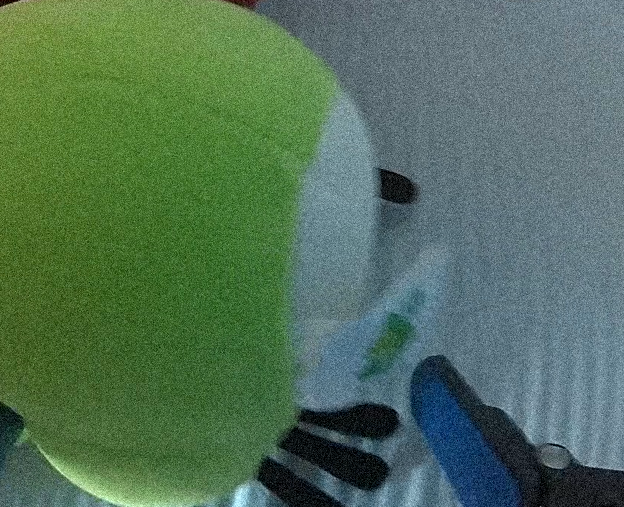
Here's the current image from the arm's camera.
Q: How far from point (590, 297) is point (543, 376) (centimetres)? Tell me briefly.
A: About 3.1 cm.
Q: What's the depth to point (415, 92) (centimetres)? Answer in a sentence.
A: That's 16.3 cm.
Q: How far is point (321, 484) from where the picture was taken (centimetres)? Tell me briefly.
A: Looks like 11.8 cm.
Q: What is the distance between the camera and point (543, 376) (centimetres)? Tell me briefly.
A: Close to 12.3 cm.
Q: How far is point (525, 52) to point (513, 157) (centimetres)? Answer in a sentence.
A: It's about 5.8 cm.
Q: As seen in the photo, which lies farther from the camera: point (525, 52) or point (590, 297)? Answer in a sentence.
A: Point (525, 52) sits farther back.
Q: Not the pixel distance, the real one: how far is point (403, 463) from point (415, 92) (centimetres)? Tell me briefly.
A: About 12.7 cm.
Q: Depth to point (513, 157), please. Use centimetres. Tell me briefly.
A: Depth: 14.9 cm.
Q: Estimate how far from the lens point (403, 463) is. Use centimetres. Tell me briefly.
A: About 11.8 cm.
